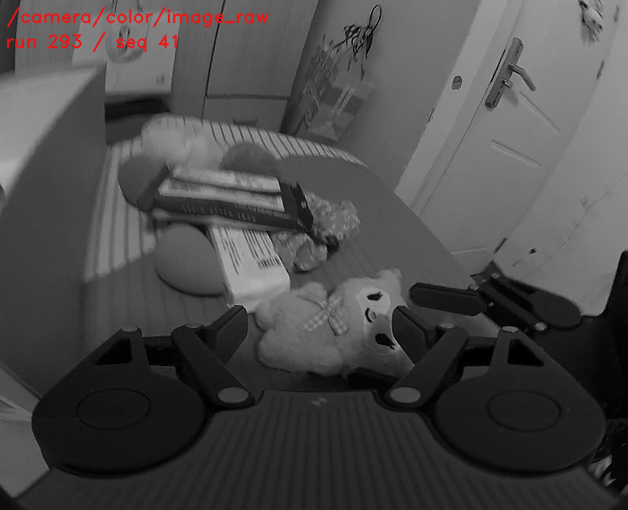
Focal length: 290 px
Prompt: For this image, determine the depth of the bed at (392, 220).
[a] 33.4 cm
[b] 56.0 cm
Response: a

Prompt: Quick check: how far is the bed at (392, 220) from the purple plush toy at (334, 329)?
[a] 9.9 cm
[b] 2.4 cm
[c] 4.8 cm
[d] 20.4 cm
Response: d

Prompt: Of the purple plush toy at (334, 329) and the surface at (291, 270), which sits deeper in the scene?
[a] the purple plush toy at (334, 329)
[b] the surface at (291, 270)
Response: b

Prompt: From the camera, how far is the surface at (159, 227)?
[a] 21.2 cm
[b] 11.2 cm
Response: a

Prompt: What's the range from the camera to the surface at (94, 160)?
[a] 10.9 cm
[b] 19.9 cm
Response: b

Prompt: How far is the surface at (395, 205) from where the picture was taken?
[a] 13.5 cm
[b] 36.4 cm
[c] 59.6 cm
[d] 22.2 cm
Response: b

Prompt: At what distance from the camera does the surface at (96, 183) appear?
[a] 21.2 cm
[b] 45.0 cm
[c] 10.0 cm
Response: a

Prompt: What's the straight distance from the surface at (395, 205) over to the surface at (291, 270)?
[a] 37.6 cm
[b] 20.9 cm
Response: b

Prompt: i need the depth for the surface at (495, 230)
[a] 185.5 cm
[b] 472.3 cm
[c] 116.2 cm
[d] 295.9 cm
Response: c

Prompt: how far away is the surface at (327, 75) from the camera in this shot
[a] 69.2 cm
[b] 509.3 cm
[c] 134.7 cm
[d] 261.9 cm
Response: a

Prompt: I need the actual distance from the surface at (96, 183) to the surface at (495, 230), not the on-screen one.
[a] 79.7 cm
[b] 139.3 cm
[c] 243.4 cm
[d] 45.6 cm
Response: b

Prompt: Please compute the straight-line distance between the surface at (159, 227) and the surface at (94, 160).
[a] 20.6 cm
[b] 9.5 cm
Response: b

